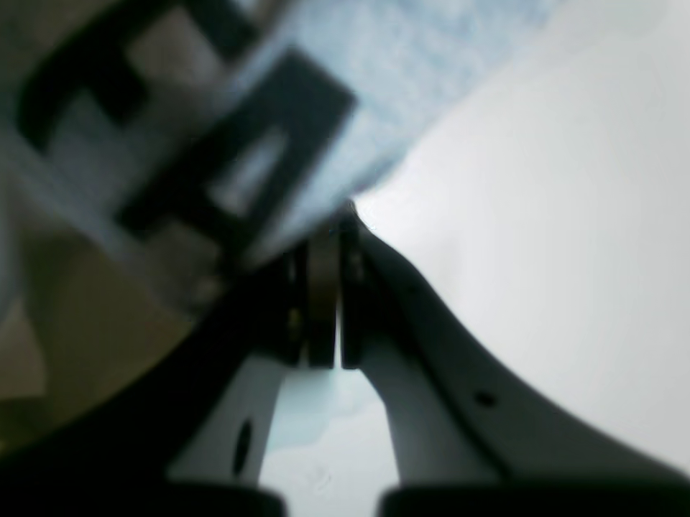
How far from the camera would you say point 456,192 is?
0.133 meters

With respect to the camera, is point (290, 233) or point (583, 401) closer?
point (290, 233)

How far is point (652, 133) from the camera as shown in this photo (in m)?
0.151

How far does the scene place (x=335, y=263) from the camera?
0.093m

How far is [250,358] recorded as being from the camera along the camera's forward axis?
68mm

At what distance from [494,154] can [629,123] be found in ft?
0.186

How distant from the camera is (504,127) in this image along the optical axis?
0.132 m

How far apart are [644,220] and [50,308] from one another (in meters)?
0.210

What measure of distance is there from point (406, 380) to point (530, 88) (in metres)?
0.110

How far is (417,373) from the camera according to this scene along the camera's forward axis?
66 mm

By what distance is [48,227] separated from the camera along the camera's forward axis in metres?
0.099

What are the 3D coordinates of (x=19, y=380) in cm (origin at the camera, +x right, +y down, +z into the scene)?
(-9.1, 3.4, 10.6)

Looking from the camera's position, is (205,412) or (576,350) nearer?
(205,412)

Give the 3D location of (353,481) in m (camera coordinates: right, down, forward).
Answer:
(0.003, 0.085, 0.150)

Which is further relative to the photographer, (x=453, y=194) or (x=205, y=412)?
(x=453, y=194)

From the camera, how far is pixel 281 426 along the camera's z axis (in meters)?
0.134

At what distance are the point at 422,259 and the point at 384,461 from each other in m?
0.080
